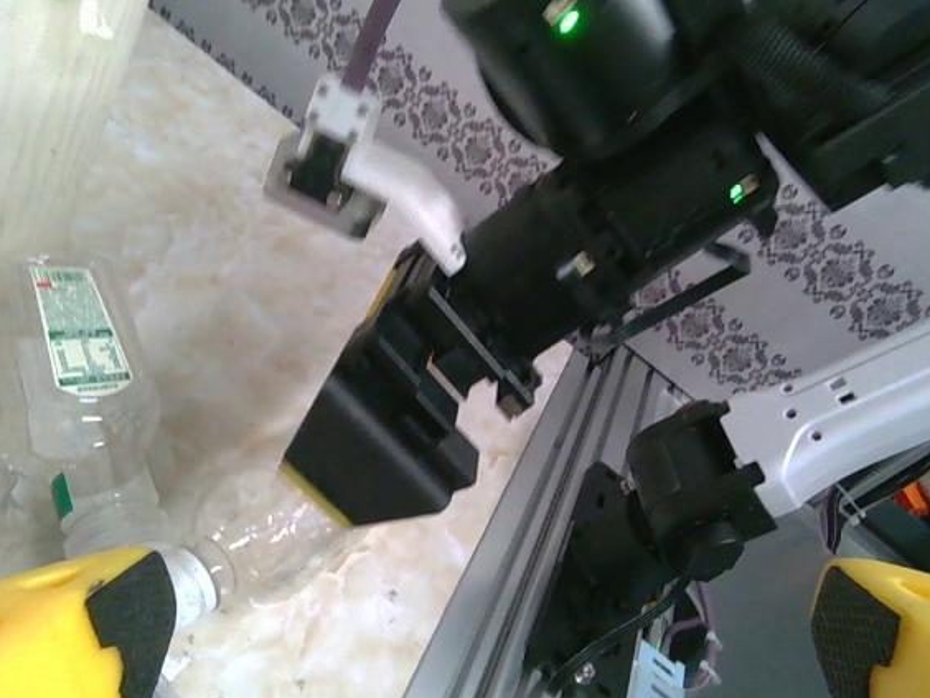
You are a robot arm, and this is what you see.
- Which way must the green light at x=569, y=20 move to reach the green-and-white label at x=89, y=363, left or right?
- left
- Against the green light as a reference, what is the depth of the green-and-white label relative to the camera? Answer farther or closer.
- farther
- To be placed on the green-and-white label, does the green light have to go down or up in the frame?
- down
